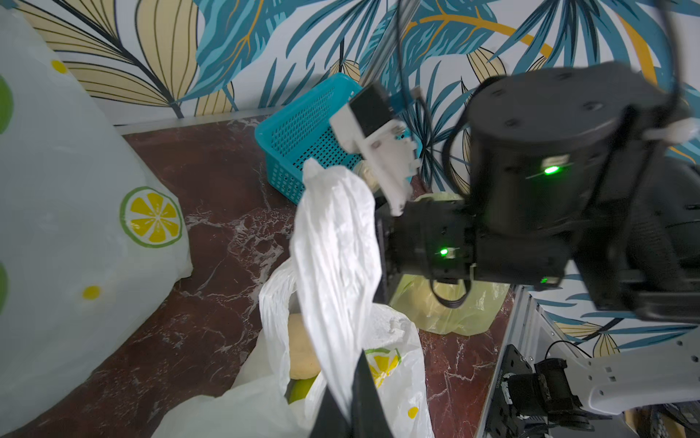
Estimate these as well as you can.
Operator: quick q: the point at (526,309) under 35 centimeters from the cam? Yes or no?
Robot: no
Operator: So how far away from us is the point at (618,120) in this picture (centimetres)?
Robot: 9.8
Operator: The point at (117,211) — depth (centimetres)?
Robot: 24.2
